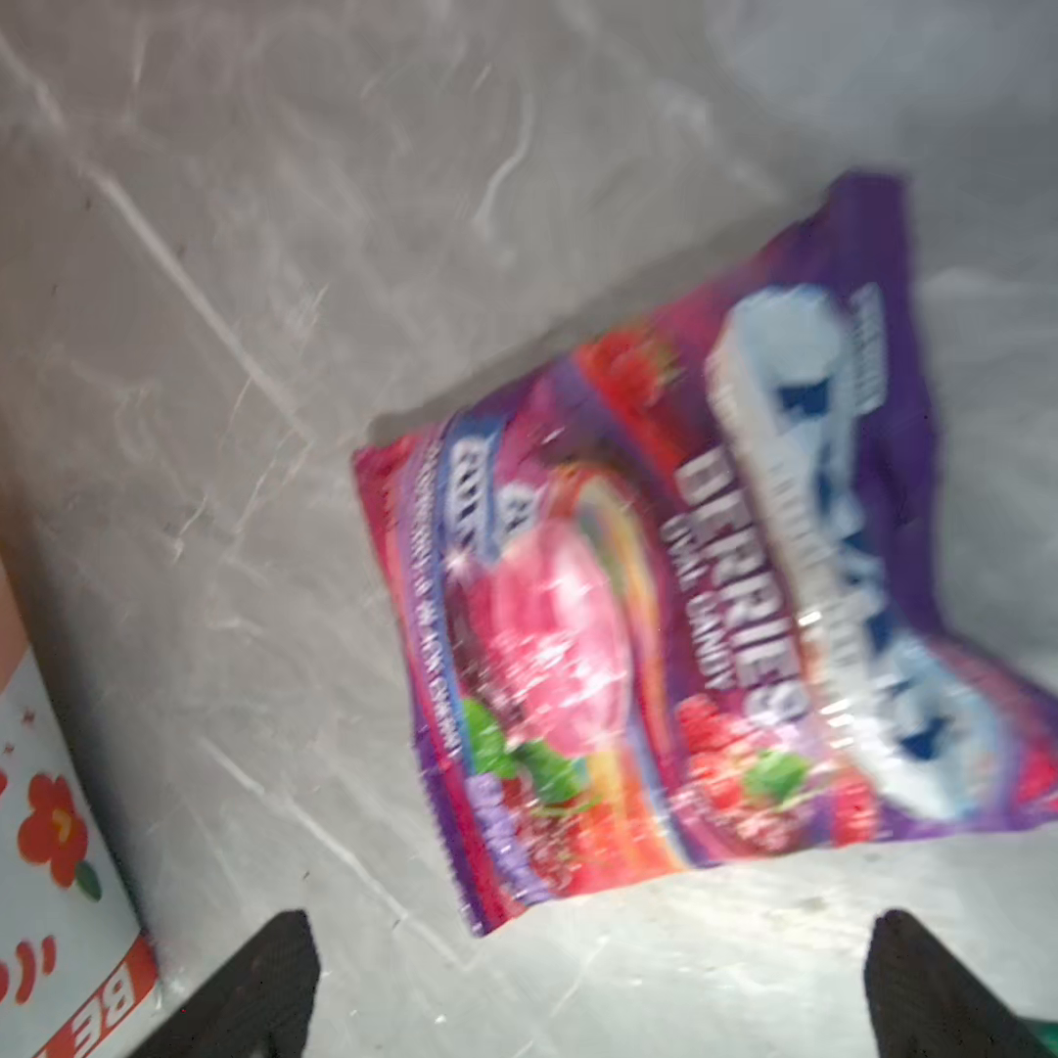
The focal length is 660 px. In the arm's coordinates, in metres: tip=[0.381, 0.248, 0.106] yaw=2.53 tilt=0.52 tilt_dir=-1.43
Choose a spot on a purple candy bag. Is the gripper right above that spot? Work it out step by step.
Purple candy bag: pixel (699, 687)
Spot straight below the gripper: (676, 782)
Error right in the image ≈ 0.004 m
Error up in the image ≈ 0.021 m
Image right, in the arm's axes = (cos(yaw), sin(yaw)) = (cos(2.53), sin(2.53)) = (-0.819, 0.574)
Image up, in the arm's axes = (-sin(yaw), cos(yaw)) = (-0.574, -0.819)
Move = error right · image right + error up · image up = 0.004 · (-0.819, 0.574) + 0.021 · (-0.574, -0.819) = (-0.015, -0.015) m
Goal = tip + move = (0.381, 0.248) + (-0.015, -0.015) = (0.366, 0.233) m
Distance to move = √((-0.015)² + (-0.015)²) = 0.021 m
Lined up (within 0.02 m)? 0.021 ≥ 0.02, so no
